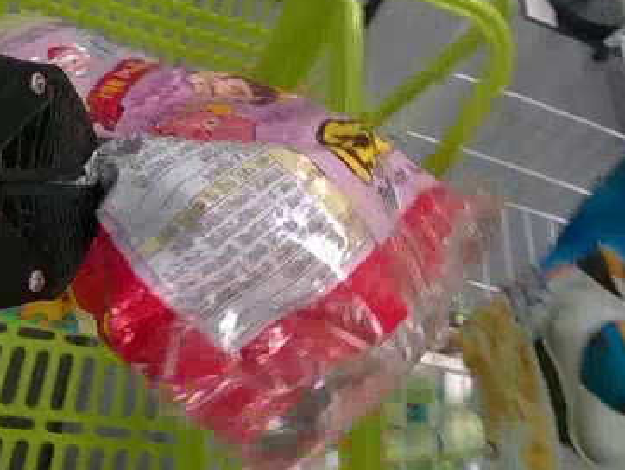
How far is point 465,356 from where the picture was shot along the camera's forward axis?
511 mm

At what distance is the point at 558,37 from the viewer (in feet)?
6.531

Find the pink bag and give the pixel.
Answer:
(265, 234)

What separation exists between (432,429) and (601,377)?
32.3cm

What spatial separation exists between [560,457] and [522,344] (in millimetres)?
73

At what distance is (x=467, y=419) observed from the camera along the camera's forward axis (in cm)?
72.6

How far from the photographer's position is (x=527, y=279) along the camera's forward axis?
18.72 inches

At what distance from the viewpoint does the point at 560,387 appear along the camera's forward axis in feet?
1.367

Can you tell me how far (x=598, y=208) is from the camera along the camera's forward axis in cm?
44.9

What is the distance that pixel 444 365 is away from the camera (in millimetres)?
733

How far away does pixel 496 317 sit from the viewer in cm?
48.1

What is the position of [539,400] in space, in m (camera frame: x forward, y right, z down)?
(0.428, 0.141, 0.102)

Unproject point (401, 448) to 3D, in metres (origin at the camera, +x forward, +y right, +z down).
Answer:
(0.696, 0.089, 0.212)

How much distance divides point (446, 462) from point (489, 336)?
0.869 feet
